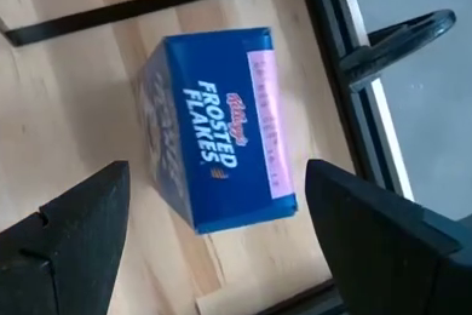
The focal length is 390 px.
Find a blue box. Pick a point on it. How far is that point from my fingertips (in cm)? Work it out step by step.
Where the fingertips would meet: at (222, 175), depth ≈ 10.9 cm
Blue box: at (208, 101), depth ≈ 14.1 cm
Forward = object depth − fingertip depth = 14.1 − 10.9 = 3.2 cm
Right of the fingertips ≈ -0.2 cm
Down from the fingertips ≈ -2.1 cm
Total distance = √(forward² + right² + down²) = √(3.2² + (-0.2)² + (-2.1)²) = 3.8 cm
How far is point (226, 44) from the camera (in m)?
0.144
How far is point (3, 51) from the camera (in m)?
0.242
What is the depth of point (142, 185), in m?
0.258
